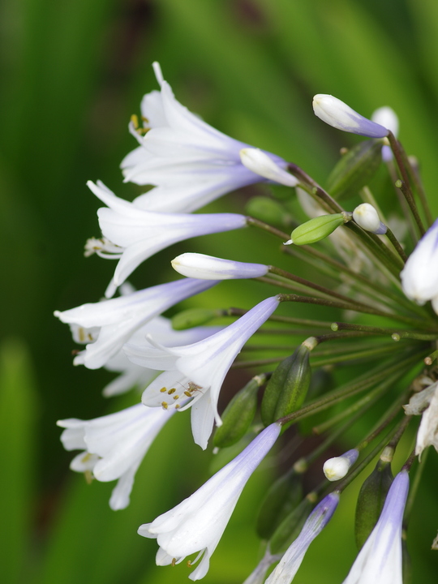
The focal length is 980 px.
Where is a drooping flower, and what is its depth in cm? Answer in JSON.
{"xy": [183, 156], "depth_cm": 29.9}
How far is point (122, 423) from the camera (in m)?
0.30
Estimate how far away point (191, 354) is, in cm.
25.7
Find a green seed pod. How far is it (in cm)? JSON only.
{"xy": [371, 500], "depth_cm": 26.5}
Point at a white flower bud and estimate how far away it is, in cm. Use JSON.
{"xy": [216, 268], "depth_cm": 26.2}
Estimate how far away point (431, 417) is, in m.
0.24
